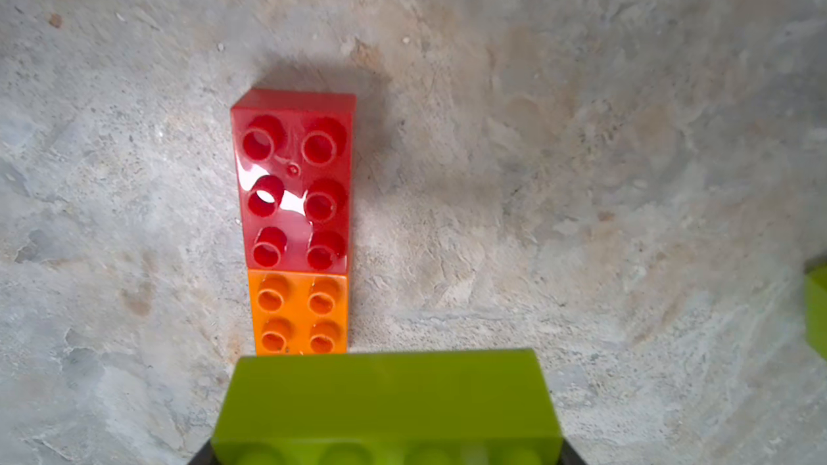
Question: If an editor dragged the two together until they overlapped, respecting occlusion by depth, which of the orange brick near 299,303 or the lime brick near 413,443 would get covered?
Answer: the orange brick

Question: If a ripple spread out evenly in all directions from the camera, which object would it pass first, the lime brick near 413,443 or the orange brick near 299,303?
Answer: the lime brick

